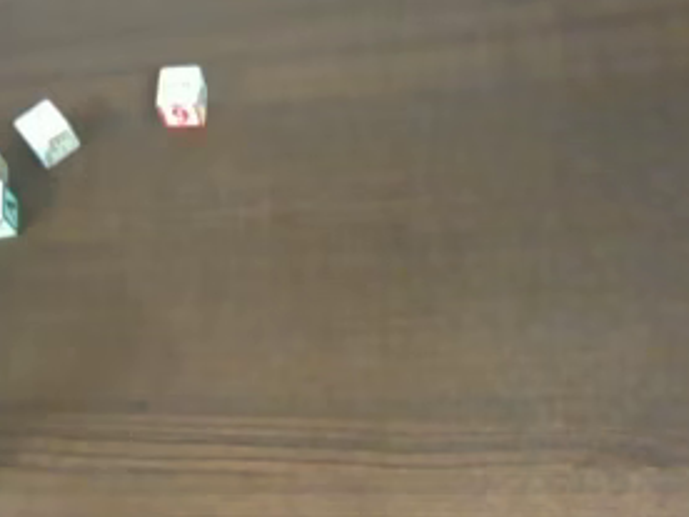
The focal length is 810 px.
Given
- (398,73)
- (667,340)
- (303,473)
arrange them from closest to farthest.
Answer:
(303,473) → (667,340) → (398,73)

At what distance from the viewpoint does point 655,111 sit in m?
0.590

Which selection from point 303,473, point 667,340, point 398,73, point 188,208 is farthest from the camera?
point 398,73

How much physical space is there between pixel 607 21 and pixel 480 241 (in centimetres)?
20.1

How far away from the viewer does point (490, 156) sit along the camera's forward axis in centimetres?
57.7

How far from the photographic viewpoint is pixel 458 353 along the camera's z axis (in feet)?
1.693

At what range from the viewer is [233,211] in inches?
22.19

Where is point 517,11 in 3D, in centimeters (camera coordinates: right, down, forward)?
(12.5, -18.1, 63.1)

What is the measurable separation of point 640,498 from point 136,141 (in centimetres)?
40.8

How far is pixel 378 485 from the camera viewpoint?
0.482 metres

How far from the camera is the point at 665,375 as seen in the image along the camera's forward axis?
1.668ft

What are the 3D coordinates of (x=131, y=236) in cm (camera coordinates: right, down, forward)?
(-15.0, -1.6, 55.7)

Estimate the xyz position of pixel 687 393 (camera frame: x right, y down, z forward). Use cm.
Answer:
(20.1, 8.1, 50.4)

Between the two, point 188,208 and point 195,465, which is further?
point 188,208

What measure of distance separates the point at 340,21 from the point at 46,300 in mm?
304

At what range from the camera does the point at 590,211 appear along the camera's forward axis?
557 mm

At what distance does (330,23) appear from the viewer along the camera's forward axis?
2.071ft

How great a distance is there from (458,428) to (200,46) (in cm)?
34.6

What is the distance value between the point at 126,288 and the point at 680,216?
14.42 inches

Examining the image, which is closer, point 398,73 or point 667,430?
point 667,430

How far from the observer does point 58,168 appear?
58.2 centimetres

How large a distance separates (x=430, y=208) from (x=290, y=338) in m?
0.131

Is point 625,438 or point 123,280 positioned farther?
point 123,280
